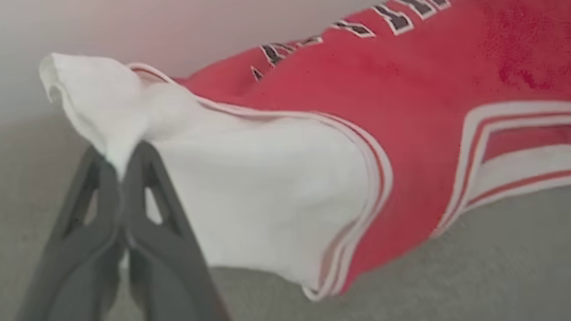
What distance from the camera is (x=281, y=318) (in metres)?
0.241

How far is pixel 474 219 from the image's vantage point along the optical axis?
0.290 metres

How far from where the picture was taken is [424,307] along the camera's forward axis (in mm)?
259

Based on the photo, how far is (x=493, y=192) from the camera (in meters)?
0.293

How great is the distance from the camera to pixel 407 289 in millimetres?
262

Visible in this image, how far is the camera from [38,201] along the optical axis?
0.245 m

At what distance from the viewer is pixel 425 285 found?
0.265m

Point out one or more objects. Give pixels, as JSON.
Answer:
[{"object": "black lettering", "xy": [399, 21]}, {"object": "garment", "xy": [512, 52]}]
